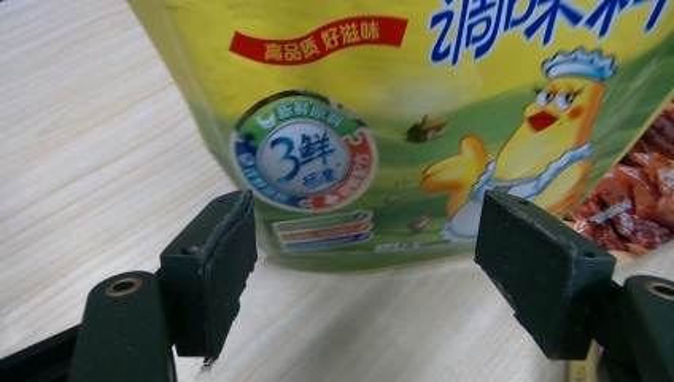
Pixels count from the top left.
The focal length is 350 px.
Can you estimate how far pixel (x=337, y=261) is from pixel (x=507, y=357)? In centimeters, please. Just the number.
8.2
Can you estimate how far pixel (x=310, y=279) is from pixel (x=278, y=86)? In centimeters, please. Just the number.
9.9
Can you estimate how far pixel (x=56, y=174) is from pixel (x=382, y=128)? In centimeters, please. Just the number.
20.3
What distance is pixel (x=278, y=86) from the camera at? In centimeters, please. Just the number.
9.5
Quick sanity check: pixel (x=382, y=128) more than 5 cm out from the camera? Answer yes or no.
Yes.
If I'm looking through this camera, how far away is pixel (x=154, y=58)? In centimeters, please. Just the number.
25.2
